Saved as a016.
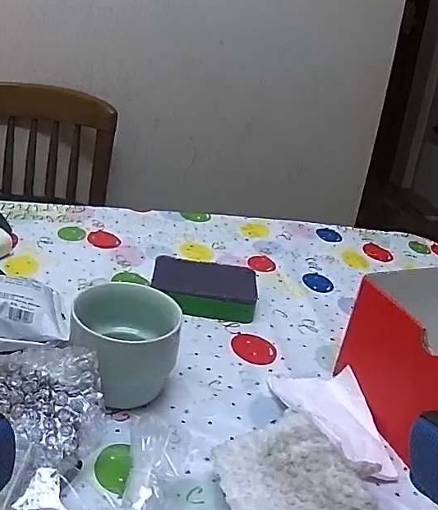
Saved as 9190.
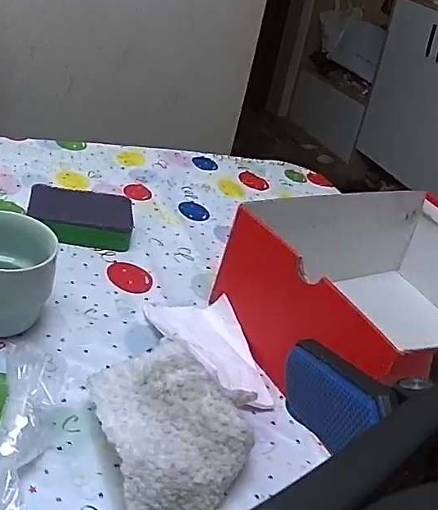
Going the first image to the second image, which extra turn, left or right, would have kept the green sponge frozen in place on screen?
Left.
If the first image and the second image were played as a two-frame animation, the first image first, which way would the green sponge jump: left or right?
Left.
